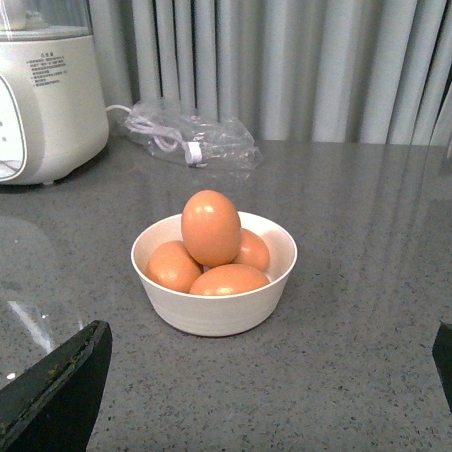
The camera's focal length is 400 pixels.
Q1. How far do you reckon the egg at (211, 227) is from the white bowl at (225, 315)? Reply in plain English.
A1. The vector from the egg at (211, 227) to the white bowl at (225, 315) has a length of 5.8 cm.

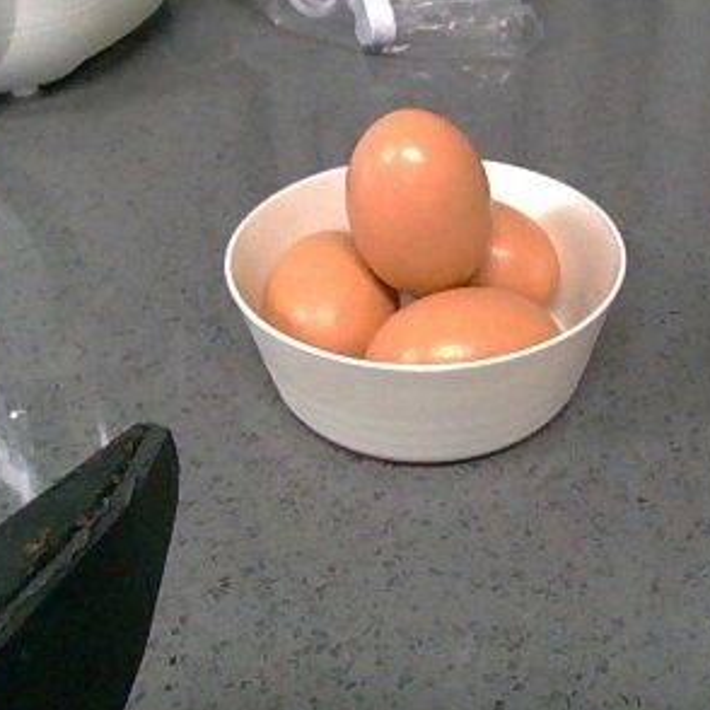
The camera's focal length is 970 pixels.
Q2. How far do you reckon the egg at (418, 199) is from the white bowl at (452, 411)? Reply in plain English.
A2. The vector from the egg at (418, 199) to the white bowl at (452, 411) has a length of 5.8 cm.

